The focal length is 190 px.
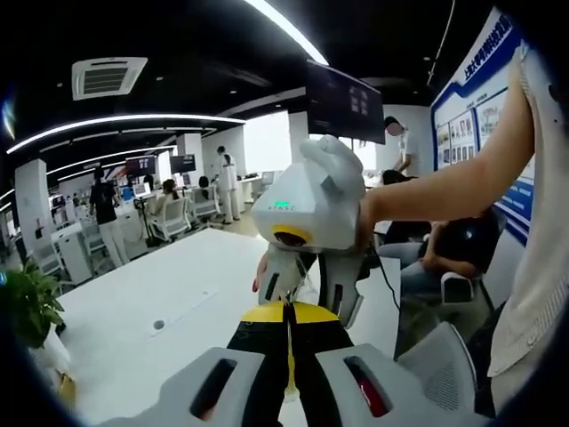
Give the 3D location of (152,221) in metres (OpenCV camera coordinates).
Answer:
(-2.045, 0.114, 2.293)

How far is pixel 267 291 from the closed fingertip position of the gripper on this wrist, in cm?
5.5

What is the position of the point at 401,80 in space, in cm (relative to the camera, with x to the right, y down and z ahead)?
(217.6, -255.9, 244.5)

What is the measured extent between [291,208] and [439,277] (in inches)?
44.74

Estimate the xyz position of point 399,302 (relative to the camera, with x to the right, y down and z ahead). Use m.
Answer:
(0.341, 0.271, 0.456)

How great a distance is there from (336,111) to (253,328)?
0.874 metres

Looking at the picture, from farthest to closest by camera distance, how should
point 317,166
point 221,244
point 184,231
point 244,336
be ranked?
1. point 184,231
2. point 221,244
3. point 317,166
4. point 244,336

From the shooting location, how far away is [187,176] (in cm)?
349.0

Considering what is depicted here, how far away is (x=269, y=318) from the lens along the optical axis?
9.0 centimetres

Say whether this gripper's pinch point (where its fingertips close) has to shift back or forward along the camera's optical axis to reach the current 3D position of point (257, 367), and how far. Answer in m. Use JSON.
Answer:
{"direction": "back", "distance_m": 0.079}

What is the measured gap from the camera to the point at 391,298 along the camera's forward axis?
48.2 centimetres

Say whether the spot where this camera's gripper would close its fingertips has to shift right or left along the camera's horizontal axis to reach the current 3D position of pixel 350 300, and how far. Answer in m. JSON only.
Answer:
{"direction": "right", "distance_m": 0.055}

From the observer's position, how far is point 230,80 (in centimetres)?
292.9

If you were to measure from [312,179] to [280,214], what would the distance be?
0.031 meters

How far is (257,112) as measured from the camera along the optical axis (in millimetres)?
5112

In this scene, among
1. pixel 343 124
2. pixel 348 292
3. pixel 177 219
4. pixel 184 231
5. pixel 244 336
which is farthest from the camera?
pixel 184 231

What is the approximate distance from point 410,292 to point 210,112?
558.8cm

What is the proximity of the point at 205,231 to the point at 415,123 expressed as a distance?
4654 millimetres

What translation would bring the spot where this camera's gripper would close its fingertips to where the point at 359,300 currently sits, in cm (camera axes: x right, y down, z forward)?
(6.4, 2.4, 1.8)

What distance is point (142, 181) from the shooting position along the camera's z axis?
2686mm

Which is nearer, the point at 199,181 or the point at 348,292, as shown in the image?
the point at 348,292

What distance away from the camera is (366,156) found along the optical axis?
417.3 centimetres

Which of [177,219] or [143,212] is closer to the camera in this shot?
[177,219]

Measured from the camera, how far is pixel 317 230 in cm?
11.7

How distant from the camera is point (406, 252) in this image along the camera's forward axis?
1105 millimetres

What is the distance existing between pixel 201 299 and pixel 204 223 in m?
3.286

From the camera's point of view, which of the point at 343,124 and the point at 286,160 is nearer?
the point at 343,124
